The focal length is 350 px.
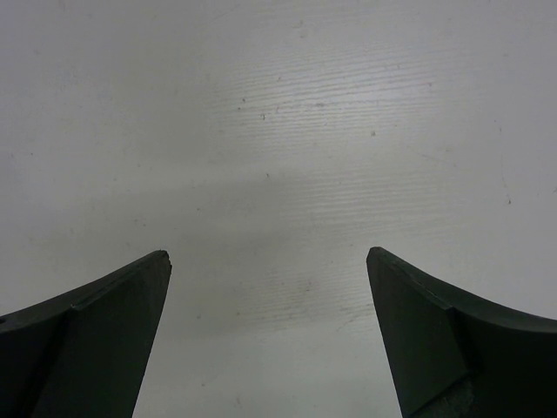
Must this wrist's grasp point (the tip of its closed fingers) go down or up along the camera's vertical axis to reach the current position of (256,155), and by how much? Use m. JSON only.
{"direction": "up", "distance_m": 0.062}

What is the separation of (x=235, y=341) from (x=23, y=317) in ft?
0.74

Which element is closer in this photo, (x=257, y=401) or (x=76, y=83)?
(x=76, y=83)

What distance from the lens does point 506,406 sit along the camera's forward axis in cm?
6.2

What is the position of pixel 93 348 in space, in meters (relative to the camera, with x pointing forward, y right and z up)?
(0.089, -0.049, -0.036)

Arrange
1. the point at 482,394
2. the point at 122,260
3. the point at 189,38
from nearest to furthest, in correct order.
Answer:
the point at 482,394
the point at 189,38
the point at 122,260

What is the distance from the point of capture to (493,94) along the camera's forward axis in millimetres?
259

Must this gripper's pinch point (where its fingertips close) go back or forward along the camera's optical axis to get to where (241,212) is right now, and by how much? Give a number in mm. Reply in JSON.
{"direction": "forward", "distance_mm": 122}

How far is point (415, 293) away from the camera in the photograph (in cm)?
9.6

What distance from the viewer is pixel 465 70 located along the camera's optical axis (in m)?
0.26

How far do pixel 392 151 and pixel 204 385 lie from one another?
25.0 centimetres

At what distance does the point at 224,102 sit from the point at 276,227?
0.10m

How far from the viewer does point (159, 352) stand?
0.29 m

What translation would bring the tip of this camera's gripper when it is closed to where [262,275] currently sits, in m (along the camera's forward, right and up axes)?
(0.131, -0.009, -0.033)

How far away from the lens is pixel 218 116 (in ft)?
0.84

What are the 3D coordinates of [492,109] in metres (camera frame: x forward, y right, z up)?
(0.261, 0.162, 0.078)

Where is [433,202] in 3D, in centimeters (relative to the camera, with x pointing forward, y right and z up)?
(27.2, 12.2, 0.7)

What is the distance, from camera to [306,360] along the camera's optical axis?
0.962 ft

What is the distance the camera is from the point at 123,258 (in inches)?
10.82

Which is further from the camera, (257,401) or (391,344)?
(257,401)

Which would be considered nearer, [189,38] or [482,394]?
[482,394]

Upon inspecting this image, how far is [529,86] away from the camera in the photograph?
0.26 metres

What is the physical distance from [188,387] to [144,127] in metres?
0.22

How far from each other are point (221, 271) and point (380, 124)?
0.17m

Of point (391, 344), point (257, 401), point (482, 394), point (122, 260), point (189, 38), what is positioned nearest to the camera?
point (482, 394)

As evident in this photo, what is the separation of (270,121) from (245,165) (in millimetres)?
38

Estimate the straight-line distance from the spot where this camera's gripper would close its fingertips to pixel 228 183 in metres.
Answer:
0.13
